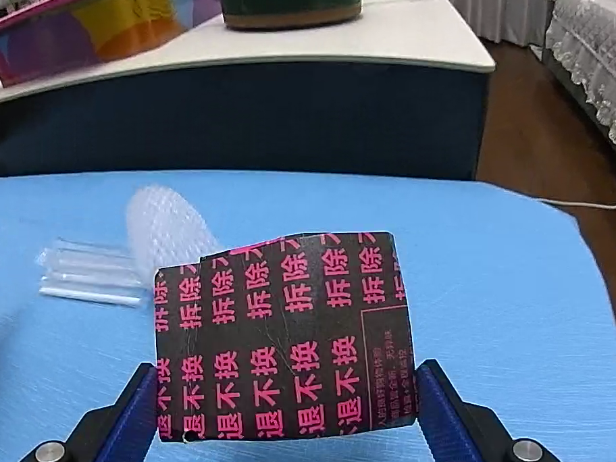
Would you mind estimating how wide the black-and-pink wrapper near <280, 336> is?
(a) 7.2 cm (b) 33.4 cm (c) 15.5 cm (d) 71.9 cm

a

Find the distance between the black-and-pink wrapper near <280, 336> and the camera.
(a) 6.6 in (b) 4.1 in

b

